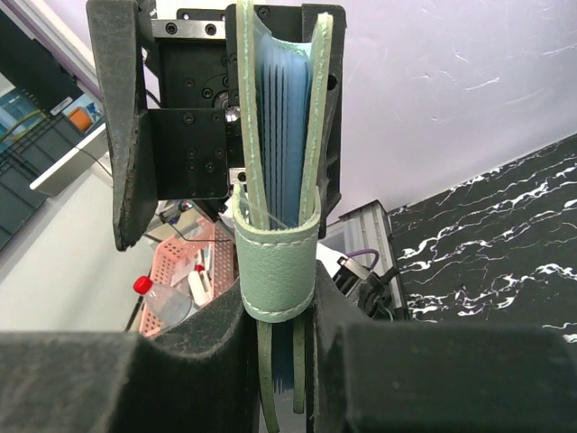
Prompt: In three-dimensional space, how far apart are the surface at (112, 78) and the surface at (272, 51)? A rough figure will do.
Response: It's about 13 centimeters.

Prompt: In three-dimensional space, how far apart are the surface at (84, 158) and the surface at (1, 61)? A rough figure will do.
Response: It's about 24 centimeters.

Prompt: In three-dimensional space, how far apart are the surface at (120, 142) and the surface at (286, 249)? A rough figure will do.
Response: It's about 11 centimeters.

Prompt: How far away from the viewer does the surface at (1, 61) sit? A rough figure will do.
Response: 75 centimeters or so.

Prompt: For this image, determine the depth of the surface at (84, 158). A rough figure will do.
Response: Close to 93 centimeters.

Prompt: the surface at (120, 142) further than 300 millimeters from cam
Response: No

